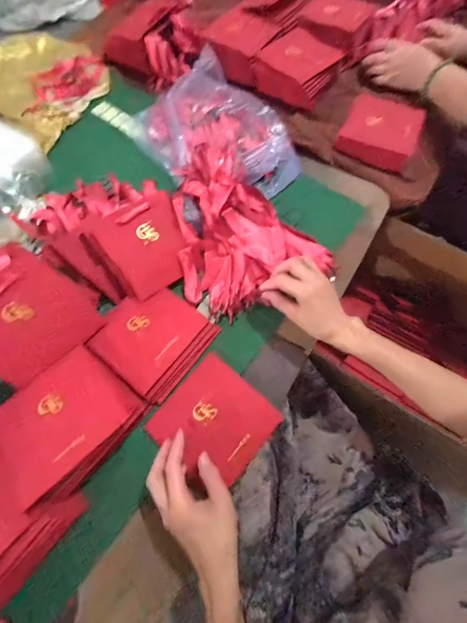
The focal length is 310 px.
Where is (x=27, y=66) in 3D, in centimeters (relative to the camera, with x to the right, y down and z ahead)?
(-49.8, -59.6, 72.3)

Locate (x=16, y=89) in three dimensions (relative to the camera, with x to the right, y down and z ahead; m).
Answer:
(-0.515, -0.528, 0.710)

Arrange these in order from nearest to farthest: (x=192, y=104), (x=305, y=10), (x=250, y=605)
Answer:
(x=250, y=605)
(x=192, y=104)
(x=305, y=10)

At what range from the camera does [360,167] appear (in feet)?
1.86

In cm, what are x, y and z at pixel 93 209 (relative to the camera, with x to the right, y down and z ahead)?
(-22.2, -16.3, 48.1)

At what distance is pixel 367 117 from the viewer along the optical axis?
0.60 meters

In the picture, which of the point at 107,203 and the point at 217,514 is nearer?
the point at 217,514

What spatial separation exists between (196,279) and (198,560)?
0.36 meters

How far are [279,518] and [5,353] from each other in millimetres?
449

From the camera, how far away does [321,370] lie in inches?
23.42

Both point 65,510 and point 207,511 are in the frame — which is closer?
point 207,511

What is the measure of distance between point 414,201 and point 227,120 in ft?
1.30

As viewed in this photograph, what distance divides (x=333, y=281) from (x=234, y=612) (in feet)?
1.43

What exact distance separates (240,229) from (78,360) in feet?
1.03

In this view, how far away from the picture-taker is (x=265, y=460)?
0.48 metres

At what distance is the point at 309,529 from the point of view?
0.49 meters

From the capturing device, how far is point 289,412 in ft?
1.71

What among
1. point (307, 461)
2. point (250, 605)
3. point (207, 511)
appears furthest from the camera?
point (307, 461)

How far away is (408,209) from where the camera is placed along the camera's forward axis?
60.0cm

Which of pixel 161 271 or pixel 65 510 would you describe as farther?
pixel 161 271

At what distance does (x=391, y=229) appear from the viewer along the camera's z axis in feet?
2.19

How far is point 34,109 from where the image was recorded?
2.123ft

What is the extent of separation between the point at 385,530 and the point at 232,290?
1.317ft
